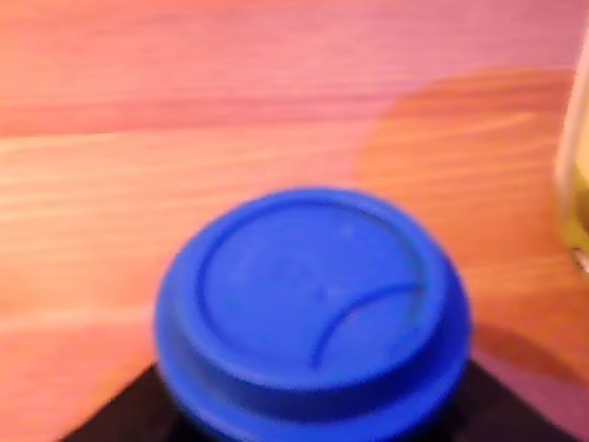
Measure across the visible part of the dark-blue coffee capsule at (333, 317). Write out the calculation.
True span ≈ 3.1 cm
Edge pixels: (213, 438), (422, 229)
Span in pixels = √((422 − 213)² + (438 − 229)²) = 296 px
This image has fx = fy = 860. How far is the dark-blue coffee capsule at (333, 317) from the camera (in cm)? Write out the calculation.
Distance from the camera = focal length × true span ÷ span in pixels = 860 × 3.1 ÷ 296 = 9.0 cm
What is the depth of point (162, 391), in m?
0.105
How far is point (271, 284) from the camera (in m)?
0.089
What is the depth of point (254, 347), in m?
0.083
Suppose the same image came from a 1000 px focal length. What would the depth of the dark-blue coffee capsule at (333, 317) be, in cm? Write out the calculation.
Distance from the camera = focal length × true span ÷ span in pixels = 1000 × 3.1 ÷ 296 = 10.5 cm
